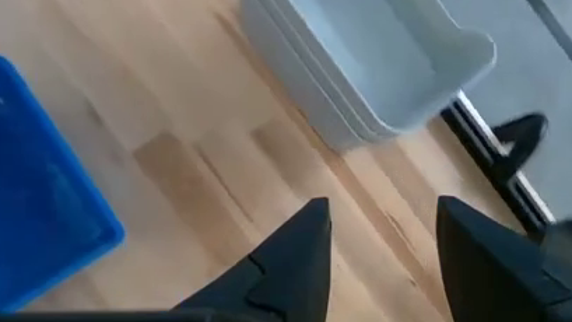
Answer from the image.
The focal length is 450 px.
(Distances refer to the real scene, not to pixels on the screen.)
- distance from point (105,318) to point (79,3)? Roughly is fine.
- 0.44 m.
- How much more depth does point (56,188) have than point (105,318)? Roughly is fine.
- 0.34 m.
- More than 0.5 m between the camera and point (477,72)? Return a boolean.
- False
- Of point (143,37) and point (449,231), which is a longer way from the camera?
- Point (143,37).
